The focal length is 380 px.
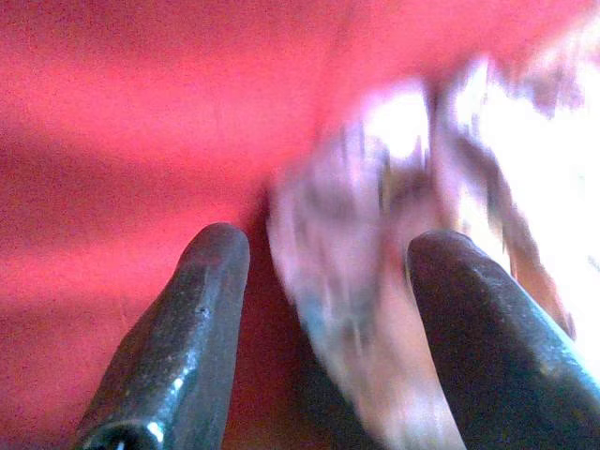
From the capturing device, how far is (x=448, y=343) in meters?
0.08

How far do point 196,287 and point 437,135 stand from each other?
11.35 inches

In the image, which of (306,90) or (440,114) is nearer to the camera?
(306,90)

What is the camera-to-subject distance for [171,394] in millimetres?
54

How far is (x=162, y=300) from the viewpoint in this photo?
0.221 feet

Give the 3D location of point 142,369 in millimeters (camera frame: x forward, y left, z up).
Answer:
(56, 23, -22)

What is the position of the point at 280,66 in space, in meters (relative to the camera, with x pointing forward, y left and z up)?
(0.192, 0.009, 0.081)

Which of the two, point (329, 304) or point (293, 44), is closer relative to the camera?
point (293, 44)

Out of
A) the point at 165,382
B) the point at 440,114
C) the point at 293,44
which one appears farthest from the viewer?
the point at 440,114

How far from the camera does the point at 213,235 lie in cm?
9.4

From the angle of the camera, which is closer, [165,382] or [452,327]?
[165,382]

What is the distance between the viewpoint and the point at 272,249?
1.153 feet

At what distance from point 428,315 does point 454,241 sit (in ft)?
0.06

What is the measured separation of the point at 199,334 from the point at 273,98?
0.17 meters

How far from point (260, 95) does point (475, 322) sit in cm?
16.7

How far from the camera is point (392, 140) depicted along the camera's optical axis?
329 millimetres

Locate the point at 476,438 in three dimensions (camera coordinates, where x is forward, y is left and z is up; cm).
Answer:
(6.9, -3.3, -4.0)

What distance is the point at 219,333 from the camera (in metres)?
0.07

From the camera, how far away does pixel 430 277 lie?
0.09 metres

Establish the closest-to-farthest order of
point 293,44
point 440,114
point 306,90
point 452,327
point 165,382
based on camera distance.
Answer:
point 165,382
point 452,327
point 293,44
point 306,90
point 440,114

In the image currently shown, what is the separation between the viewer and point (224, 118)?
7.81 inches

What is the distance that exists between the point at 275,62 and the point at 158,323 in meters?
0.16

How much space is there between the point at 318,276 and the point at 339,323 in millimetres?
50
